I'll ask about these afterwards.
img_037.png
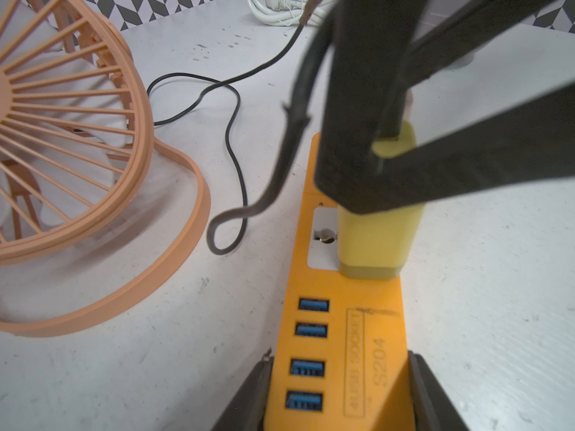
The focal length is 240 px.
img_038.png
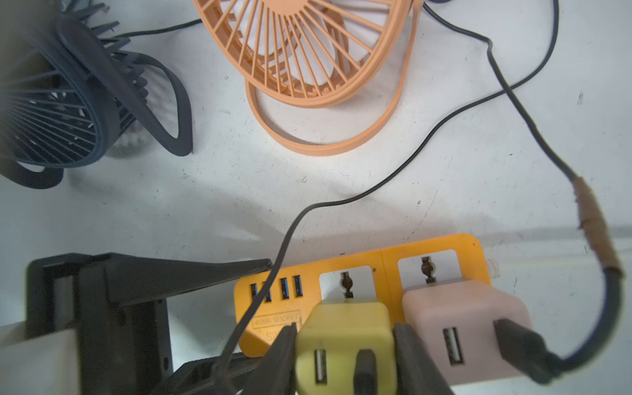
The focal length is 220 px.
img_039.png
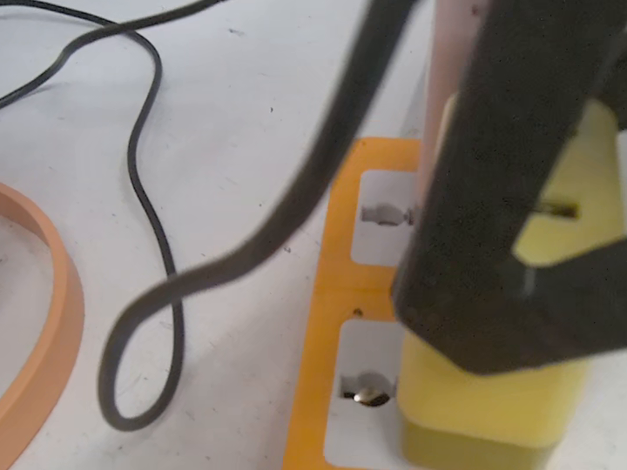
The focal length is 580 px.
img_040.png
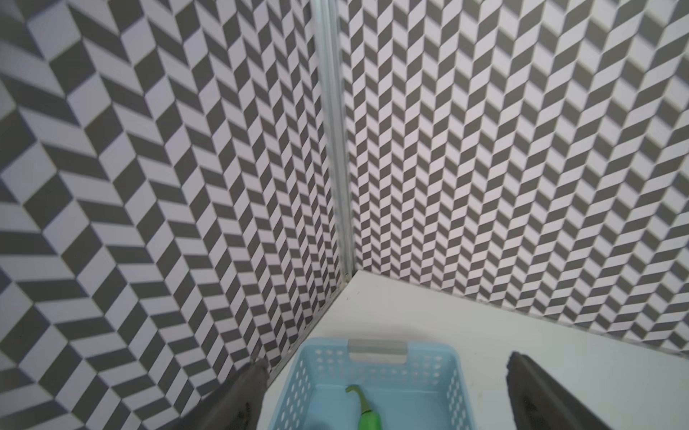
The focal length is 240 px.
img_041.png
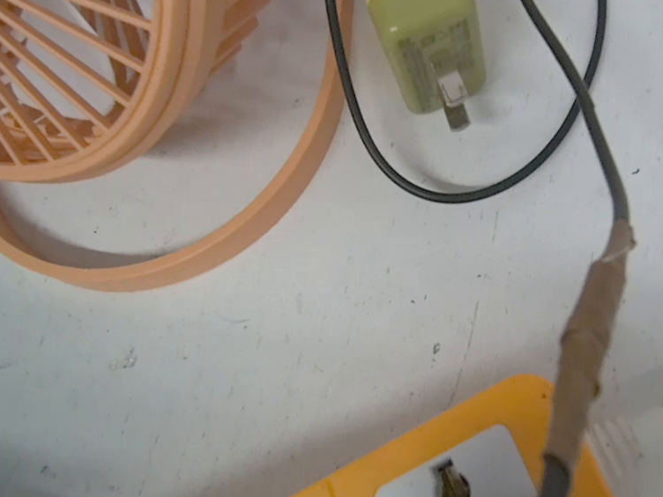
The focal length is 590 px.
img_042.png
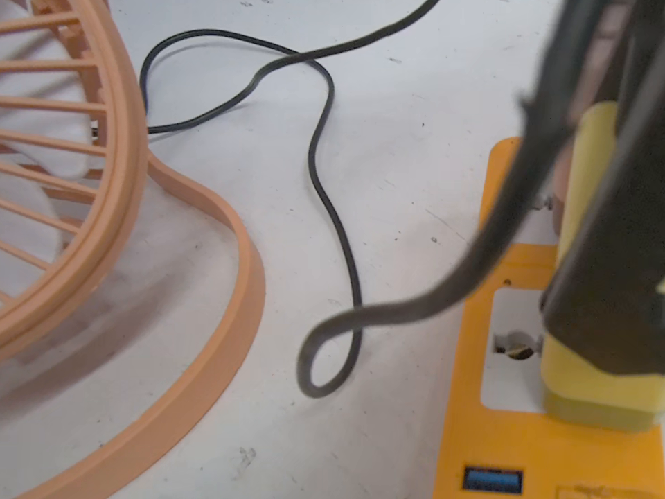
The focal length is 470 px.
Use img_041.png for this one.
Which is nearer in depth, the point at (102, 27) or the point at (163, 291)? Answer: The point at (102, 27)
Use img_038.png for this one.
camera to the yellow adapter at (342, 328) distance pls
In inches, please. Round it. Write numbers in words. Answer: Three inches
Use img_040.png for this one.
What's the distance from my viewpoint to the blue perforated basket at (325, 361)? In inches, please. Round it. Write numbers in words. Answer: Fourteen inches
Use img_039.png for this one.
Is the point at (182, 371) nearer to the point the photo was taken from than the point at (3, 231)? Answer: Yes
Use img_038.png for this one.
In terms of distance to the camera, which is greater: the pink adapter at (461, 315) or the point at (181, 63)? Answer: The point at (181, 63)
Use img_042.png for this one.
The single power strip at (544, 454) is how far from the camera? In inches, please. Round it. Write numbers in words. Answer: Three inches
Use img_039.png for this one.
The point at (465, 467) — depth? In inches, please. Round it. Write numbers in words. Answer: Four inches
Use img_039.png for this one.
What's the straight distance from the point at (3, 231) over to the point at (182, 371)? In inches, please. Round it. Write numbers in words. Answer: Four inches
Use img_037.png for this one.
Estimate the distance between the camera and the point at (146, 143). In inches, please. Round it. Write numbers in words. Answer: Six inches
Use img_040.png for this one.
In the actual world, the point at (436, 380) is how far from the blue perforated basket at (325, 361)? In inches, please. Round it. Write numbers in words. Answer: Six inches
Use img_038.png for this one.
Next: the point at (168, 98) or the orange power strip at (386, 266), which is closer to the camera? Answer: The orange power strip at (386, 266)
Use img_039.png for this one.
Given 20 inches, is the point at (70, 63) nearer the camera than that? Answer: Yes
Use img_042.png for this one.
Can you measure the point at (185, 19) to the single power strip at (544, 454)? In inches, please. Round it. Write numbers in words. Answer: Fifteen inches
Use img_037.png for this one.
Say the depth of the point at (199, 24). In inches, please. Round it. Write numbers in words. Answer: Eighteen inches
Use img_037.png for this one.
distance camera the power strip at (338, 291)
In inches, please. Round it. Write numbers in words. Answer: Four inches
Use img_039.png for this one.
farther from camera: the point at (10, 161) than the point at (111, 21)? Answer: No
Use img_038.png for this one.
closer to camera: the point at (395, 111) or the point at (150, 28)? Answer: The point at (395, 111)
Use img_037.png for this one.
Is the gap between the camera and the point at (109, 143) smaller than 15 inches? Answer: Yes
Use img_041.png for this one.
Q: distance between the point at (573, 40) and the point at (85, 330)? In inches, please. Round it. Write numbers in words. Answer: Seven inches
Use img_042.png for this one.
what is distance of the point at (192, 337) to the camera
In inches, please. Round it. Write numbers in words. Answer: Seven inches
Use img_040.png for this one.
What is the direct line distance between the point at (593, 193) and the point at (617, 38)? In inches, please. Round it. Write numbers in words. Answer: Seven inches
